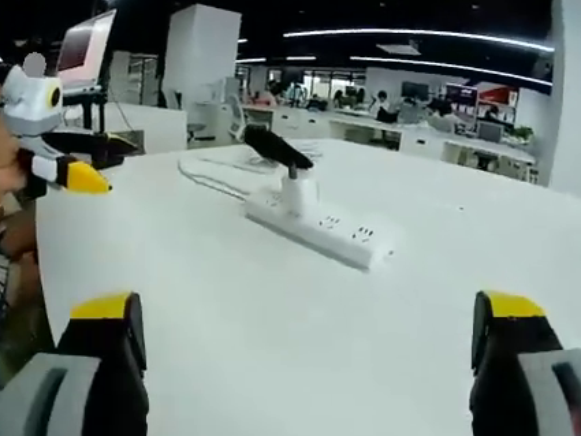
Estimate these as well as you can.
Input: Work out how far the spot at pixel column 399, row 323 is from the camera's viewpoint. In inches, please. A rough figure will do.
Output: 9 in
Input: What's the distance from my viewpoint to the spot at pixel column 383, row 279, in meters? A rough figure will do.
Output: 0.29 m
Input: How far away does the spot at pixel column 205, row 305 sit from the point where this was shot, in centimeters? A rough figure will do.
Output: 23 cm
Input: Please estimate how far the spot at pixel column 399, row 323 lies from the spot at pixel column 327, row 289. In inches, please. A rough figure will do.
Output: 3 in
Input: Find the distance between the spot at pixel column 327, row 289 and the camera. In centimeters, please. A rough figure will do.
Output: 27 cm
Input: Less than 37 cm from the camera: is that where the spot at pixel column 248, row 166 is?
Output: No
